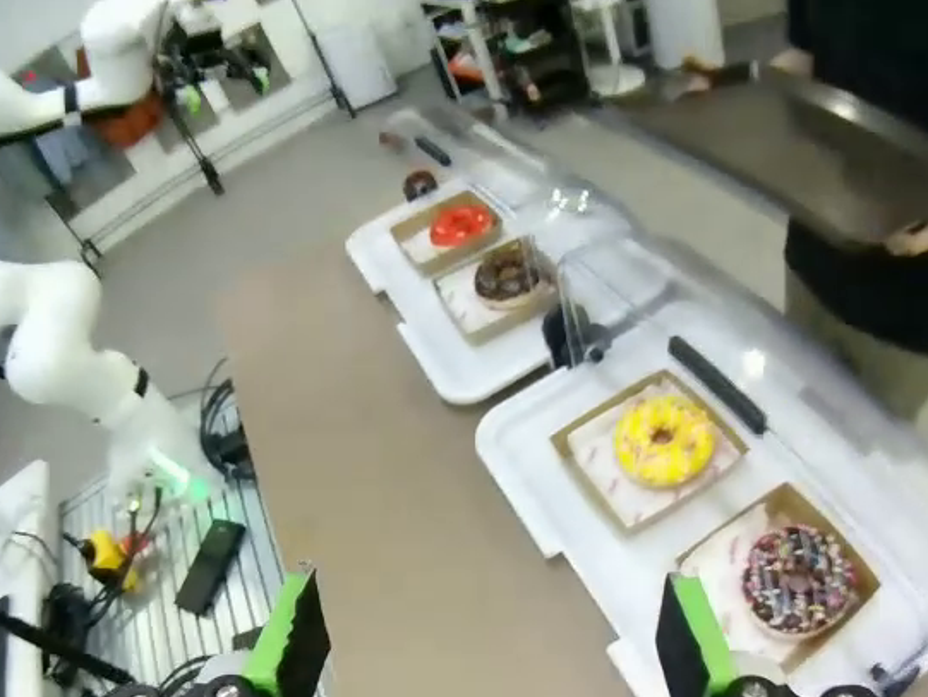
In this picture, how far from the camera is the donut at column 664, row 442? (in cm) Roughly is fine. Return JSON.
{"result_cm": 57}
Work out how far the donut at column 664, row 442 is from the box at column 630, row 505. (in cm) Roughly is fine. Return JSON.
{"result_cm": 7}
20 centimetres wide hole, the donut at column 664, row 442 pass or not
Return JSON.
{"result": true}
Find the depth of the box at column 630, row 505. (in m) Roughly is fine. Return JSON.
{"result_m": 0.56}
